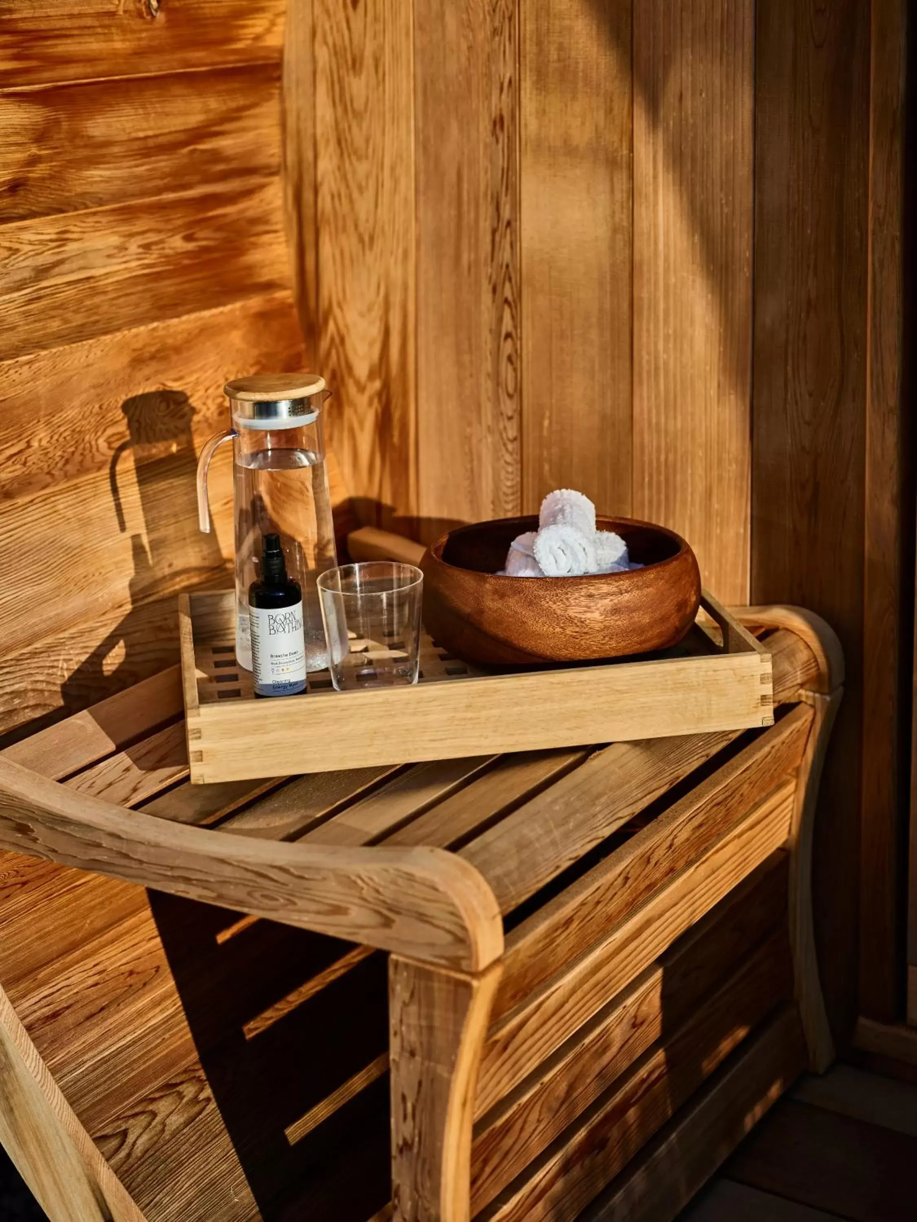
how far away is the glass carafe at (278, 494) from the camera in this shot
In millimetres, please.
approximately 1814 millimetres
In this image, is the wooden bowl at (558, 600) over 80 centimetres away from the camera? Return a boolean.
true
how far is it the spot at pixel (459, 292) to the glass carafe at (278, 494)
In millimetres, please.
approximately 339 millimetres
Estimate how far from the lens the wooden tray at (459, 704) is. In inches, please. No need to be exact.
approximately 66 inches
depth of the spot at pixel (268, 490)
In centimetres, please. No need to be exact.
approximately 181 centimetres
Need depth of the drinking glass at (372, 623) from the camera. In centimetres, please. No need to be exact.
approximately 172 centimetres
